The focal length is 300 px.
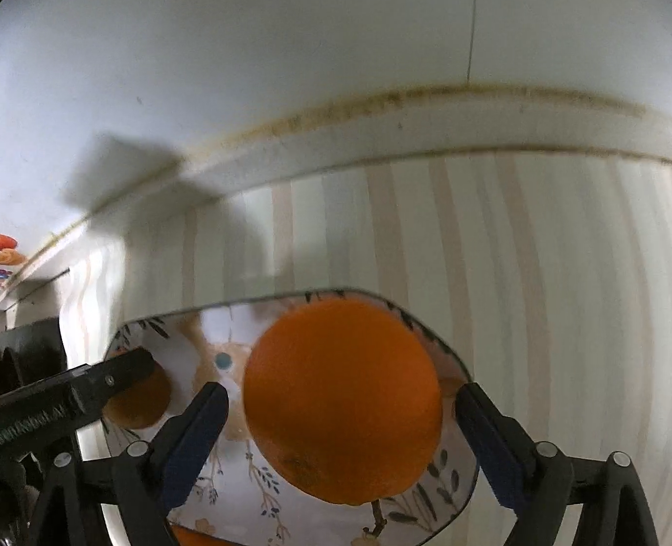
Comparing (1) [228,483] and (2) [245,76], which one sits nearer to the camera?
(2) [245,76]

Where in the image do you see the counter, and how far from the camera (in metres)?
(562,288), 0.139 metres

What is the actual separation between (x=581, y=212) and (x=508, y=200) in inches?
2.12

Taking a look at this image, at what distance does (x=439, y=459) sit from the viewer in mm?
125

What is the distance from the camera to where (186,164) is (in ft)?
0.55

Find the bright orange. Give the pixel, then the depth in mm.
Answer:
(342, 400), 91 mm

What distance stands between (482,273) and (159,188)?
0.21 meters

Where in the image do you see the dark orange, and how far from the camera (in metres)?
(140, 400), 0.146 metres

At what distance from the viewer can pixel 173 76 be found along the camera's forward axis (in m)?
0.10

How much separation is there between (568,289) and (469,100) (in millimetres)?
119

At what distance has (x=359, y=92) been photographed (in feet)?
0.45

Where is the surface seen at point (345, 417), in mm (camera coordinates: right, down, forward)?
(3, 46, 90)

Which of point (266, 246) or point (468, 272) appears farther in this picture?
point (266, 246)

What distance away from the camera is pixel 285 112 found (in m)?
0.15

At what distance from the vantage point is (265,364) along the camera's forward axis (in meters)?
0.11

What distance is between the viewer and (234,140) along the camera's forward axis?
6.28 inches

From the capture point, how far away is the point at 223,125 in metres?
0.15

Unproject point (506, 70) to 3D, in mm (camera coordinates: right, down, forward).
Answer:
(85, -106, 110)

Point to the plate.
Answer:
[264, 508]

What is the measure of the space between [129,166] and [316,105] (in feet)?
0.42

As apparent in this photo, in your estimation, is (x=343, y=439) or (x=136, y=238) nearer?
(x=343, y=439)
